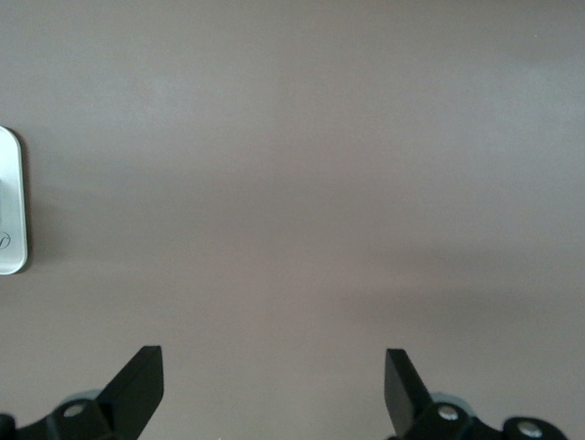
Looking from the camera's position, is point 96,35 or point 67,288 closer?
point 96,35

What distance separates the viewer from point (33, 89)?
1.764 ft

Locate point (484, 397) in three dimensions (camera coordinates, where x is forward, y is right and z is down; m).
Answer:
(0.591, 0.307, 0.283)

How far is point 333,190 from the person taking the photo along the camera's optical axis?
1.800 ft

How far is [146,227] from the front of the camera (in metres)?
0.565

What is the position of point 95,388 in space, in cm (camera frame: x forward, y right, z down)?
(61.0, -31.5, 27.0)

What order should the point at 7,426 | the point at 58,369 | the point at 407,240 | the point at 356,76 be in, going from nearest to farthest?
1. the point at 7,426
2. the point at 356,76
3. the point at 407,240
4. the point at 58,369

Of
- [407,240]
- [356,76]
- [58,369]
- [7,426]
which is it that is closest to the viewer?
[7,426]

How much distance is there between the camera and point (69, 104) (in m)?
0.540

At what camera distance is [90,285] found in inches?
22.93

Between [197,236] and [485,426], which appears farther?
[197,236]

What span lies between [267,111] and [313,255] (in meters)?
0.218

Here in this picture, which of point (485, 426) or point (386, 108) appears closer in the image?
point (485, 426)

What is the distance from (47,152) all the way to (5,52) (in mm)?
142

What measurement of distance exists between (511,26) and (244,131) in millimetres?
395

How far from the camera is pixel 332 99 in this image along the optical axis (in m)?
0.528

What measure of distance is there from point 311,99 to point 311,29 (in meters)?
0.092

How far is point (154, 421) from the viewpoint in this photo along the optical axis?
2.024 ft

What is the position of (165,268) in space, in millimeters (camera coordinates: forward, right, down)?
(575, -190, 74)

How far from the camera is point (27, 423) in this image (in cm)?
62.3

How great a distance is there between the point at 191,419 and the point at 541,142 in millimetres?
685

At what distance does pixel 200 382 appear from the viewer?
1.978 ft

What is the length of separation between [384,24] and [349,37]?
0.051 metres
